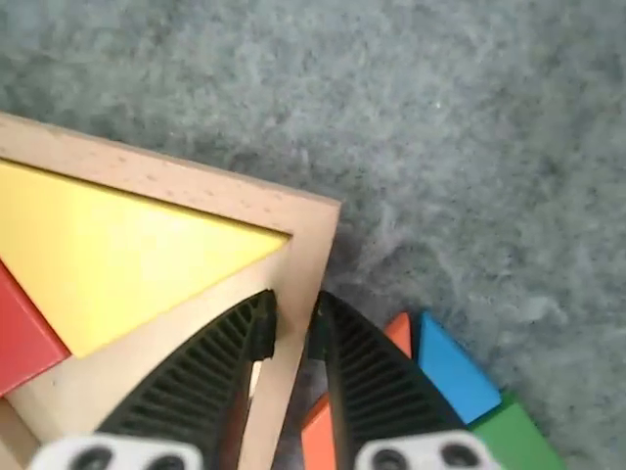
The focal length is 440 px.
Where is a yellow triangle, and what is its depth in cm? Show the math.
Position in the image: (128, 256)
Edges: (104, 345), (144, 196)
Size in the image = sqrt((144 - 104)^2 + (345 - 196)^2) = 154 px
Physical size ≈ 4.3 cm
Depth = focal length * physical size / size in the image = 440 * 4.3 / 154 = 12.3 cm
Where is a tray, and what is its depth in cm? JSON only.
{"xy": [147, 172], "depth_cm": 11.1}
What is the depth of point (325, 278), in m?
0.130
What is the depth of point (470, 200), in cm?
12.5
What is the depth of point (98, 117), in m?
0.120
